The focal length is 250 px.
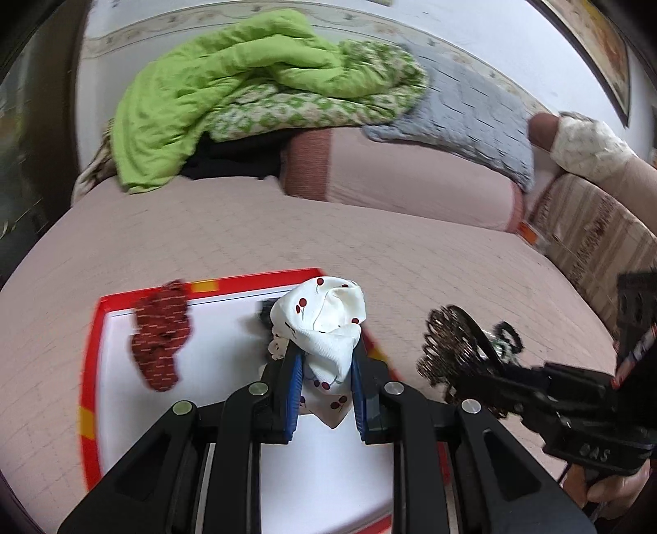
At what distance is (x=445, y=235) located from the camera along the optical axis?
1.754ft

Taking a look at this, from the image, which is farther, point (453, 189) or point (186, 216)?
point (453, 189)

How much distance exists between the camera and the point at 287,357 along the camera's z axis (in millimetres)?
98

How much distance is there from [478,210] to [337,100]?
0.51 meters

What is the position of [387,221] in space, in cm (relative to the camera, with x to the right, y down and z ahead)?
(13.3, -11.7, 52.9)

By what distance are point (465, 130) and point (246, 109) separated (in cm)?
57.8

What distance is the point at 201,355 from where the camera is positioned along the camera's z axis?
202 millimetres

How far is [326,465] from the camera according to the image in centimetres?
15.0

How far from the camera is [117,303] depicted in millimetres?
201

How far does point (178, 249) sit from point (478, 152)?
0.78 metres

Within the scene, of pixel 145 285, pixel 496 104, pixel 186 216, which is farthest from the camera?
pixel 496 104

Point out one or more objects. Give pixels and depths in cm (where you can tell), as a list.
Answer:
- white cherry-print scrunchie [325,312]: 11.2 cm
- dark red scrunchie [160,337]: 16.5 cm
- red-rimmed tray [93,370]

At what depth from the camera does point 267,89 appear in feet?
1.60

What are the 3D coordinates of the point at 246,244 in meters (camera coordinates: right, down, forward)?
(-0.120, -0.046, 0.363)

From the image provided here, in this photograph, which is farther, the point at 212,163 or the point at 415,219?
the point at 415,219

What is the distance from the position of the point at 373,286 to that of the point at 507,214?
66.1 cm

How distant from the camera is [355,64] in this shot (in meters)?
0.46

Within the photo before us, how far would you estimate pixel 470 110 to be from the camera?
1.764ft
